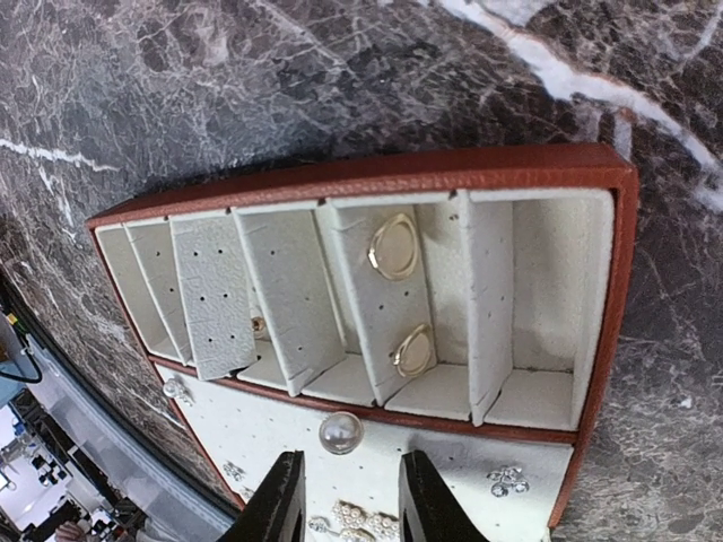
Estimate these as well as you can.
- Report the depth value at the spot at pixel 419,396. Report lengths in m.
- 0.091 m.
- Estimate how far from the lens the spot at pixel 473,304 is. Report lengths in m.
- 0.067 m.
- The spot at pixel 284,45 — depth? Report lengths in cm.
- 8.2 cm.
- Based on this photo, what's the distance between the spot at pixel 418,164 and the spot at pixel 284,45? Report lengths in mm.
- 48 mm.
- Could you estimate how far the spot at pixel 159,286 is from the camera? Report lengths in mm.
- 116 mm.
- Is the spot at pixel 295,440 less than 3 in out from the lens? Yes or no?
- No.
